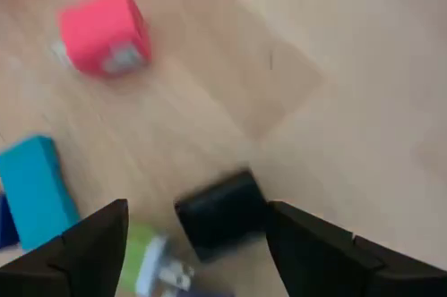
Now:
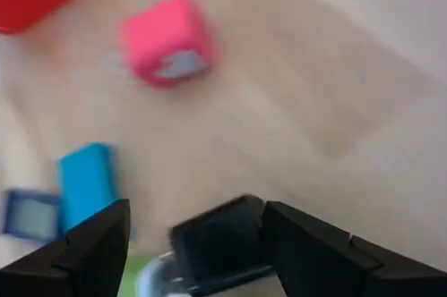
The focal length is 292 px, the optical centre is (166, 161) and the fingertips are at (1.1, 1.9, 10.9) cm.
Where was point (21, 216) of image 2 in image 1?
out of view
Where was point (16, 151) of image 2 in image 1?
out of view
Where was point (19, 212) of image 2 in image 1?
out of view
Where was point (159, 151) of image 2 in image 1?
[104, 142]
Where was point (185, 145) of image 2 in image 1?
[131, 135]
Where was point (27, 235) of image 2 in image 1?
out of view
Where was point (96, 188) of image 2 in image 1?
[42, 181]
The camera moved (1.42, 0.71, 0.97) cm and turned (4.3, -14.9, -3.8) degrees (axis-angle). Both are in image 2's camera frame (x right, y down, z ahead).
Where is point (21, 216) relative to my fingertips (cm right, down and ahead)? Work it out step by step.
Match in image 1: out of view, so can't triangulate
Depth ≈ 21.0 cm
Right of the camera ≈ -10.6 cm
Down from the camera ≈ 4.0 cm
From the fingertips = (right, down, depth) - fingertips = (-10.6, 4.0, 21.0) - (1.1, 1.9, 10.9) = (-11.7, 2.1, 10.1) cm
Between the fingers? no
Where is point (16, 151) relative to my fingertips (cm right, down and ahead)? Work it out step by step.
Match in image 1: out of view, so can't triangulate
Depth ≈ 25.3 cm
Right of the camera = (x - centre x) × depth / focal length = (16 - 166) × 25.3 / 292 = -13.0 cm
Down from the camera = (y - centre y) × depth / focal length = (151 - 161) × 25.3 / 292 = -0.9 cm
From the fingertips = (right, down, depth) - fingertips = (-13.0, -0.9, 25.3) - (1.1, 1.9, 10.9) = (-14.1, -2.8, 14.4) cm
Between the fingers? no
